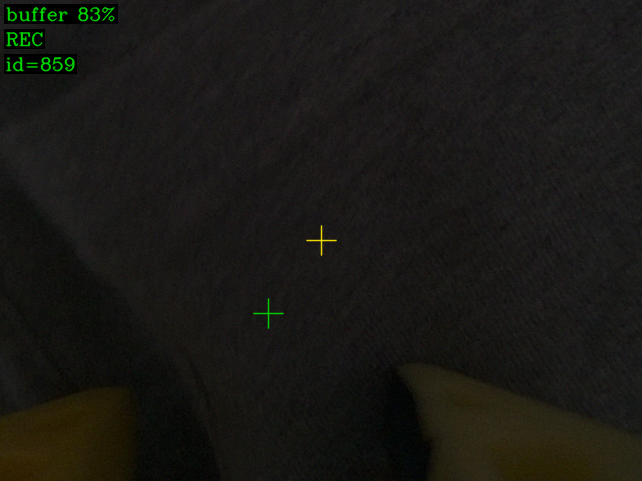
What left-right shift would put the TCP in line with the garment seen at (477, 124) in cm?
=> right: 3.3
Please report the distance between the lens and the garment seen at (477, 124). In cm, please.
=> 10.0
